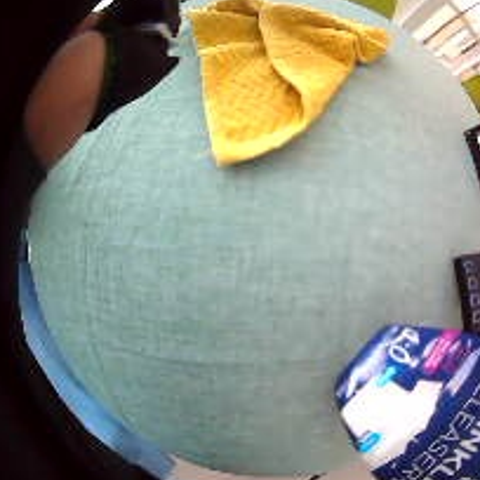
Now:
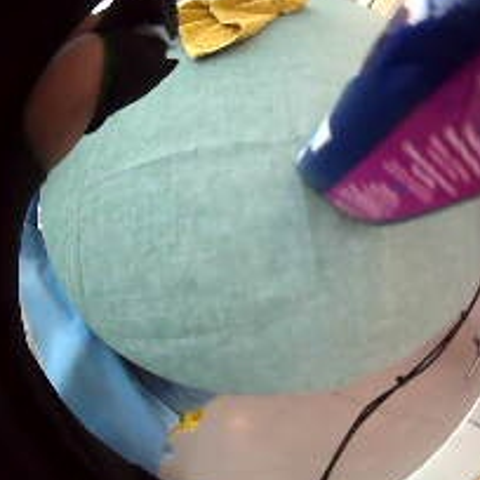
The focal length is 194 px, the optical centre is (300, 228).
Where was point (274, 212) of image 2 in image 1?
[283, 395]
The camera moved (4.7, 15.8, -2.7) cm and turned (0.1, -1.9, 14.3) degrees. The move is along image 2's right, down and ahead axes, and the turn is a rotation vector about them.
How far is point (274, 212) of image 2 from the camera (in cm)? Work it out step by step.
Match in image 1: (283, 395)
Lens distortion: too large to triangulate
Depth by eye ≈ 15.4 cm
